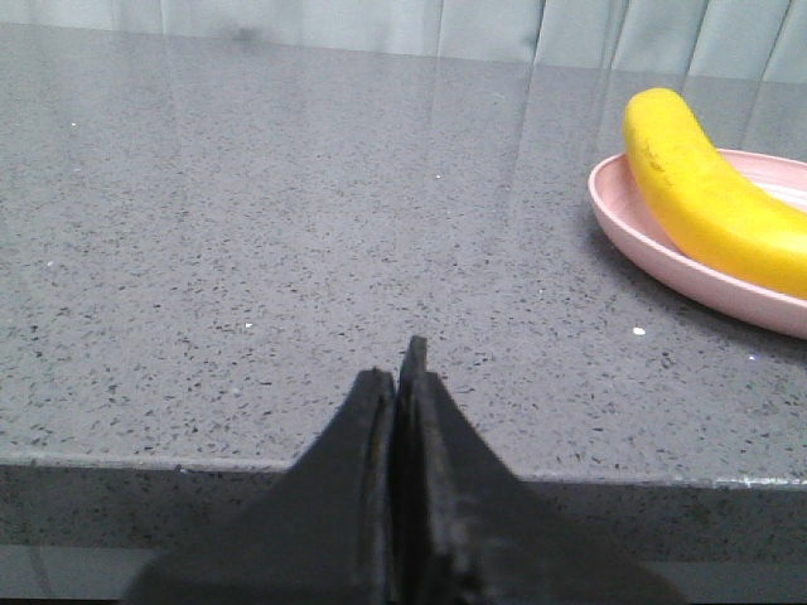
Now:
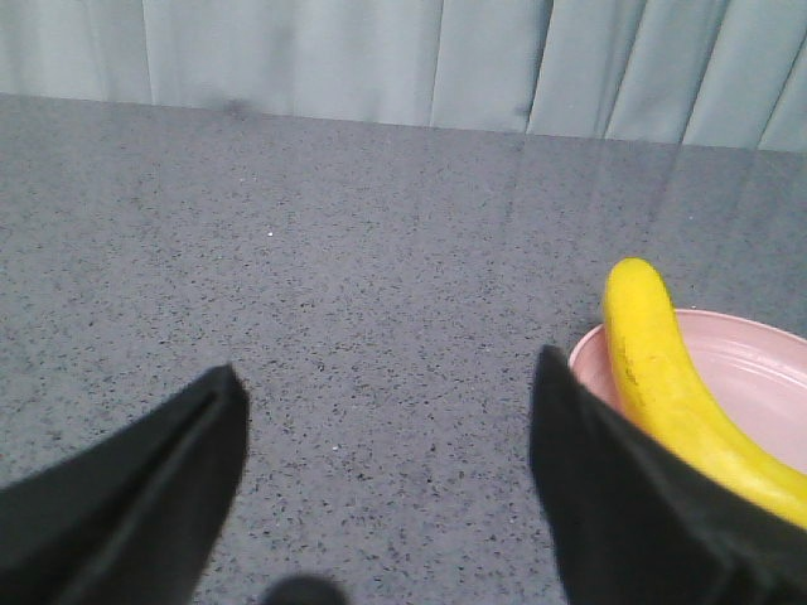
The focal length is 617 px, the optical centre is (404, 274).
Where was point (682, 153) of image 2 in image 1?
[689, 81]
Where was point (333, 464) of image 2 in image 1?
[354, 250]
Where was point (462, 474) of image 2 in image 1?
[486, 260]
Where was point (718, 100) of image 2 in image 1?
[722, 30]
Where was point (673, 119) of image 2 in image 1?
[679, 50]
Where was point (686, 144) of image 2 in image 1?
[693, 74]
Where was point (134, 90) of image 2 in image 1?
[144, 19]
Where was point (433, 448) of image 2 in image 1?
[455, 244]
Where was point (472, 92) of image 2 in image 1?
[479, 21]
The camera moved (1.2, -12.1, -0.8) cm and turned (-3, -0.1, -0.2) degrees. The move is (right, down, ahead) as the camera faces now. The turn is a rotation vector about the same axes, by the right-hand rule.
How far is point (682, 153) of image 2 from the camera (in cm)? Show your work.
In image 1: (689, 81)
Lens distortion: small
With the camera's turn undone = (689, 81) rotated by (3, 0.1, 0.2) degrees = (696, 46)
Disparity in y = 46 - 153 = -107 px
Pixels from centre = 46 - 274 = -228 px
Depth = (focal length × move down - pixels from centre × move ahead) / disparity = (617 × (-12.1) - (-228) × (-0.8)) / (-107) = (-7465.7 - 182.4) / (-107) = -7648.1 / (-107) = 71.5 cm
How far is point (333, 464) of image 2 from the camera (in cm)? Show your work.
In image 1: (354, 250)
Lens distortion: small
With the camera's turn undone = (354, 250) rotated by (3, 0.1, 0.2) degrees = (355, 217)
Disparity in y = 217 - 464 = -247 px
Pixels from centre = 217 - 274 = -57 px
Depth = (focal length × move down - pixels from centre × move ahead) / disparity = (617 × (-12.1) - (-57) × (-0.8)) / (-247) = (-7465.7 - 45.6) / (-247) = -7511.3 / (-247) = 30.4 cm
